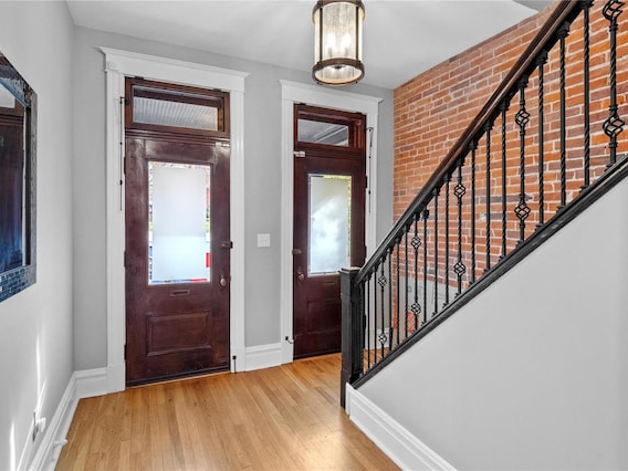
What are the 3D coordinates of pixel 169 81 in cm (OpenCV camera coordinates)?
(-123, -131, 305)

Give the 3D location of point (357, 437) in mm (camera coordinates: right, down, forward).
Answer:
(274, 1282, 2336)

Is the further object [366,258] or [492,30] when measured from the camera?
[366,258]

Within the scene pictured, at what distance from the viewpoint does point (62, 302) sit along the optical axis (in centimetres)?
239

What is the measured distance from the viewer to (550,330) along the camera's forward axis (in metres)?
1.36

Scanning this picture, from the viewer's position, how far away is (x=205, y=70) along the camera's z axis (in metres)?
3.16

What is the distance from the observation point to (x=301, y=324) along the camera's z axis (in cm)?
370

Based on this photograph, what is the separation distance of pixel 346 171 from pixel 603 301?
113 inches

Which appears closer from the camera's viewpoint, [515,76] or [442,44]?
[515,76]

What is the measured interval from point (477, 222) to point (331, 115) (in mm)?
1797

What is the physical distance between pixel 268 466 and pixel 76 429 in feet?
4.32

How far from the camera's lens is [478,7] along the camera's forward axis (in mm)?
2667

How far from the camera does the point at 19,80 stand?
4.88 ft

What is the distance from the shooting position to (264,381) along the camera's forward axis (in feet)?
10.3

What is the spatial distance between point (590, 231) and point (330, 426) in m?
1.95

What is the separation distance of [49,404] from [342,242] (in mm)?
2737

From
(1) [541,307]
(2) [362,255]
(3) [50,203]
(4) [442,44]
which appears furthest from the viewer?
(2) [362,255]

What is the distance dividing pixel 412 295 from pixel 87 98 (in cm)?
342

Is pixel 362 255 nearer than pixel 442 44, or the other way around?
pixel 442 44

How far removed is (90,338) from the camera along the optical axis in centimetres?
281

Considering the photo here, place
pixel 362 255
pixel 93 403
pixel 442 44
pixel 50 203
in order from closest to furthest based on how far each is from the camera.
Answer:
1. pixel 50 203
2. pixel 93 403
3. pixel 442 44
4. pixel 362 255

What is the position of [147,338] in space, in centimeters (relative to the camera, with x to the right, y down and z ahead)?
(-141, 87, 303)

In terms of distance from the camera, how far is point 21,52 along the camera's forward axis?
1589 millimetres
